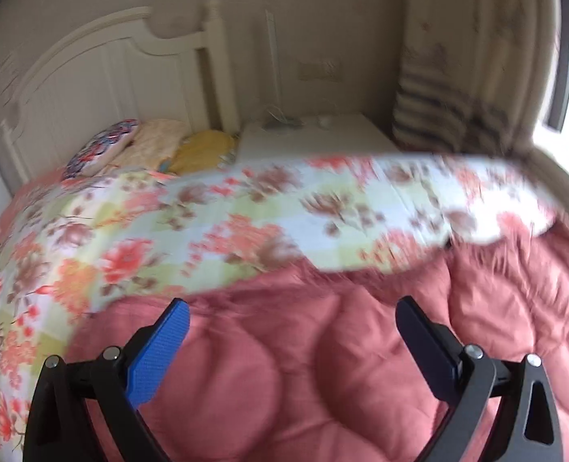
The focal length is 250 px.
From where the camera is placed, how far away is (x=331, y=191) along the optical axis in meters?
0.328

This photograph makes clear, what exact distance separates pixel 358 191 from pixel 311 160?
0.352ft

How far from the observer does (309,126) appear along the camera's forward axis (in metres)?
0.893

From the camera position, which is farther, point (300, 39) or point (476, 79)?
point (300, 39)

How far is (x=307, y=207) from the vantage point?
1.009ft

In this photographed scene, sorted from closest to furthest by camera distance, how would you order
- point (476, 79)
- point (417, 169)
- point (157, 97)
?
point (417, 169) < point (476, 79) < point (157, 97)

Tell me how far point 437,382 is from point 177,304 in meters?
0.109

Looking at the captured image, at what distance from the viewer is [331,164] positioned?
0.378 m

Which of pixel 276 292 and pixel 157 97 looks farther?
pixel 157 97

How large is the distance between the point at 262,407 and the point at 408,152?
86.6 centimetres

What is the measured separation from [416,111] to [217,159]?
2.298ft

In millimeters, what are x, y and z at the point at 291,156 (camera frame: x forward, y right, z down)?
(731, 21, -223)

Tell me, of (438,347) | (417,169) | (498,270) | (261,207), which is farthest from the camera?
(417,169)

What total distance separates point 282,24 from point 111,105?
821 millimetres

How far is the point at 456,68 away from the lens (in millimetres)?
521

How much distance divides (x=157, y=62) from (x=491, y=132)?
1186 mm

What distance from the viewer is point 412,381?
0.419 feet

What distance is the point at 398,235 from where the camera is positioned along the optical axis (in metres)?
0.260

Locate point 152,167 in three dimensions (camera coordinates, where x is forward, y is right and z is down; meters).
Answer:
(0.704, -0.426, -0.204)

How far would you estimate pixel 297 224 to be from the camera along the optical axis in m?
0.287

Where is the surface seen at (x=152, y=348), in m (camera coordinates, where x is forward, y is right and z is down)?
(0.074, -0.048, 0.043)

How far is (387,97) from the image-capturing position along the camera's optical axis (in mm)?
948

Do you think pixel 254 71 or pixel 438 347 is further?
pixel 254 71
